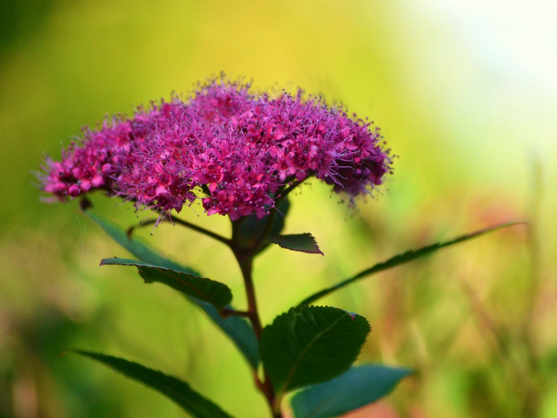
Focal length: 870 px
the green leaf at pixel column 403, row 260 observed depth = 162mm.
